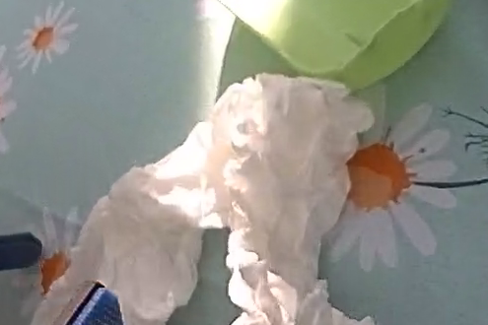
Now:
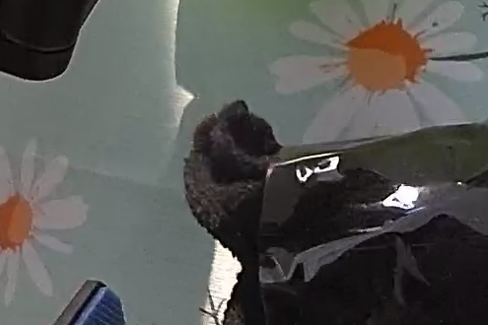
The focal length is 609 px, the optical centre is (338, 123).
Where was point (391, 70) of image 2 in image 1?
[379, 189]
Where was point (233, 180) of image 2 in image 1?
moved
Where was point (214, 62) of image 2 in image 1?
hidden
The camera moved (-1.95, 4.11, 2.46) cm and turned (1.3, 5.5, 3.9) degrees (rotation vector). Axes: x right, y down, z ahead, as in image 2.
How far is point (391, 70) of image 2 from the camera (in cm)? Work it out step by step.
Same point in image 1: (379, 189)
Lens distortion: small
Without the rotation = (379, 189) rotated by (-1.3, -5.5, -3.9) degrees = (325, 202)
Shift in y = 202 - 70 = 132 px
Pixels from centre = 202 - 123 = 79 px
Depth = (focal length · move down - pixels from centre · move ahead) / shift = (609 · 4.11 - 79 · 2.46) / 132 = (2502.99 - 194.34) / 132 = 2308.65 / 132 = 17.5 cm
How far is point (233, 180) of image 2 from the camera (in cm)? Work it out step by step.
Same point in image 1: it moved, so can't triangulate
Depth ≈ 11.5 cm
